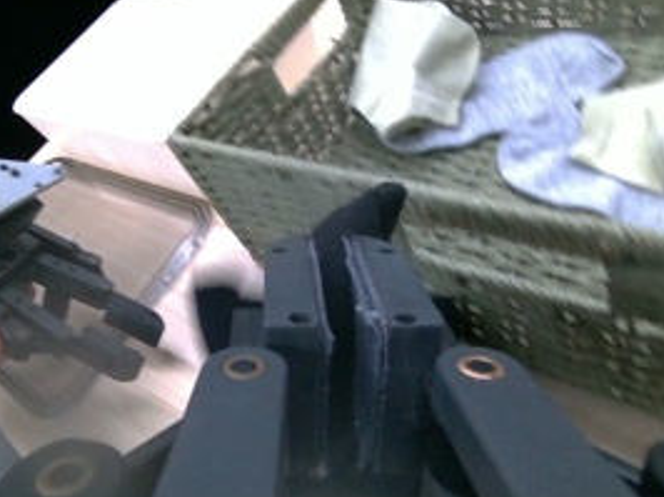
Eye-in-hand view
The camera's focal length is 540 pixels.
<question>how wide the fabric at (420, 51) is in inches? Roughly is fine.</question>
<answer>3 in.</answer>
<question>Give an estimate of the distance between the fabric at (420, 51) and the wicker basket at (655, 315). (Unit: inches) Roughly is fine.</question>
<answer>9 in.</answer>
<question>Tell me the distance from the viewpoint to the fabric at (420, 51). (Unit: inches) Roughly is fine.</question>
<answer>14 in.</answer>
